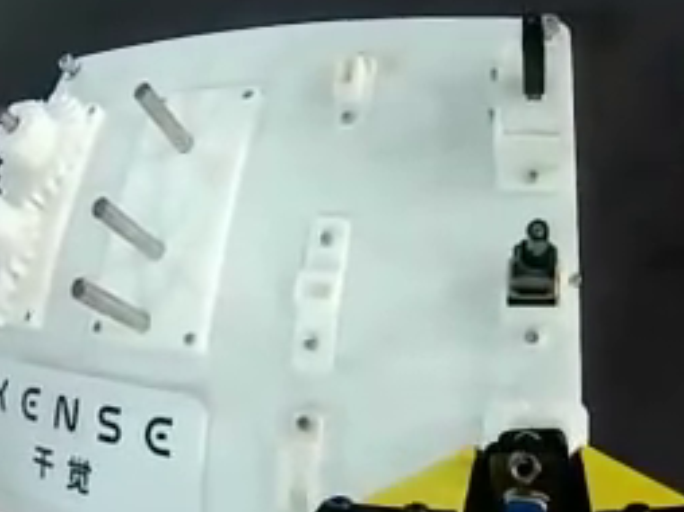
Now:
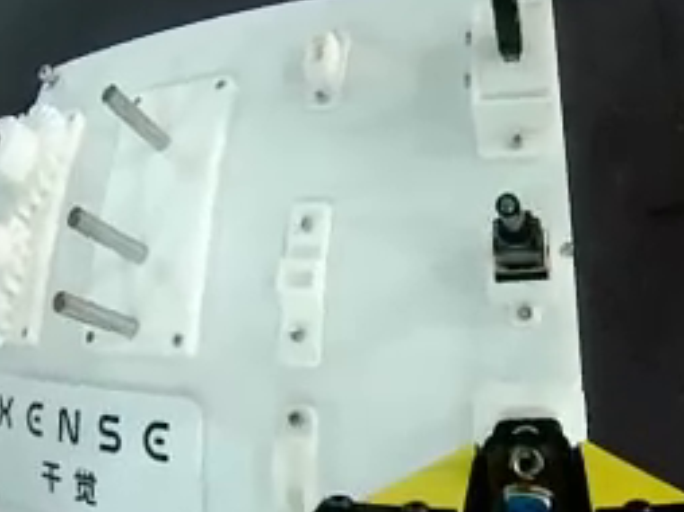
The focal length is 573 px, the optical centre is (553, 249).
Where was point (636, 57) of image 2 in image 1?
[647, 105]
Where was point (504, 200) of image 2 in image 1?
[535, 226]
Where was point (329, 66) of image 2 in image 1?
[357, 87]
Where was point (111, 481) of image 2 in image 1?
[107, 471]
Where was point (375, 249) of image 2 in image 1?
[392, 267]
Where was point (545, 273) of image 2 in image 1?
[554, 300]
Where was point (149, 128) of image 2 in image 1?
[176, 129]
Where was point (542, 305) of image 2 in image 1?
[549, 330]
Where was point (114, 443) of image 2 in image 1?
[113, 434]
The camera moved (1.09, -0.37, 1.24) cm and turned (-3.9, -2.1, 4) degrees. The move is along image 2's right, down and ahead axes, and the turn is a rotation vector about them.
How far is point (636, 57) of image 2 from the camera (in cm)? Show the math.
Same point in image 1: (647, 105)
Lens distortion: too large to triangulate
Depth ≈ 22.7 cm
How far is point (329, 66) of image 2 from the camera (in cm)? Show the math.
Same point in image 1: (357, 87)
Lens distortion: too large to triangulate
Depth ≈ 20.6 cm
